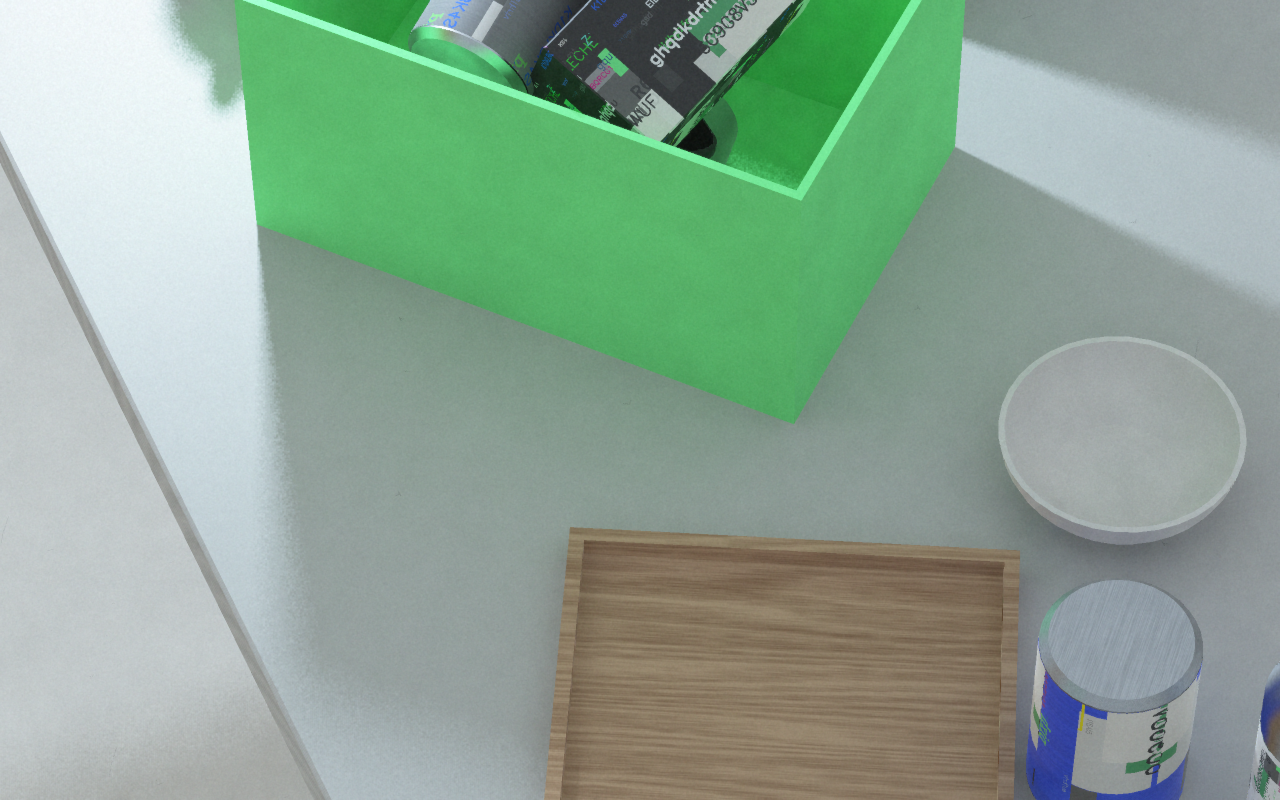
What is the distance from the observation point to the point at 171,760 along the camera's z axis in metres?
3.306

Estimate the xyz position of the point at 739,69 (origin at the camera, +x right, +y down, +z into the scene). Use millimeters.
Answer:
(48, -160, 2427)

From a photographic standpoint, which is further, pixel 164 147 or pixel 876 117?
pixel 164 147

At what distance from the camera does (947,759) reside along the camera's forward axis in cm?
233.8

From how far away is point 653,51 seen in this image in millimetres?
2381

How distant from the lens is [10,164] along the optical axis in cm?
257.6

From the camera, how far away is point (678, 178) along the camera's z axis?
7.740 ft

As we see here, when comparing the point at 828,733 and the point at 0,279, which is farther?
the point at 0,279

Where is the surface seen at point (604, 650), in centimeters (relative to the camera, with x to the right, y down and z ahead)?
(-1.7, 11.9, 237.7)

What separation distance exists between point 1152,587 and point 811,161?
39.1 cm

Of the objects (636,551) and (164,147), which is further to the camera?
(164,147)

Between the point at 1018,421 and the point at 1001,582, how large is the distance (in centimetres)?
8.5

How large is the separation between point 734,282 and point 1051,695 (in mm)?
279

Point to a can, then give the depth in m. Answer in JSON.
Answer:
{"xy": [1113, 694], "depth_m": 2.230}

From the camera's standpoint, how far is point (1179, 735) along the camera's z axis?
226.5 centimetres

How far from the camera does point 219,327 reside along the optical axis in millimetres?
2503

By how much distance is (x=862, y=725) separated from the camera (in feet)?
7.708

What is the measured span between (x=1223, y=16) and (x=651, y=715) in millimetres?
538
